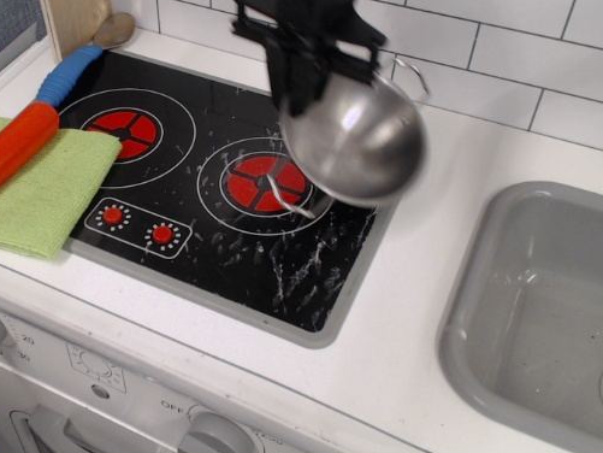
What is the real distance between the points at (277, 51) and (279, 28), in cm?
1.4
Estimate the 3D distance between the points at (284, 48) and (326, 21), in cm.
3.0
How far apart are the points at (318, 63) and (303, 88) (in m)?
0.022
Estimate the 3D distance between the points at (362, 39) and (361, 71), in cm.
2.0
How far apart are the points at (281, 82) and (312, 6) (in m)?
0.059
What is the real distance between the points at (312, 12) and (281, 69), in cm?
4.6
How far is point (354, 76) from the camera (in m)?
0.425
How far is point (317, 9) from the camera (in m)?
0.406
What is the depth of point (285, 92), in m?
0.463
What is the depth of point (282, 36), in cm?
43.7
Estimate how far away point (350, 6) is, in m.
0.434
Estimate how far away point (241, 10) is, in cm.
45.2
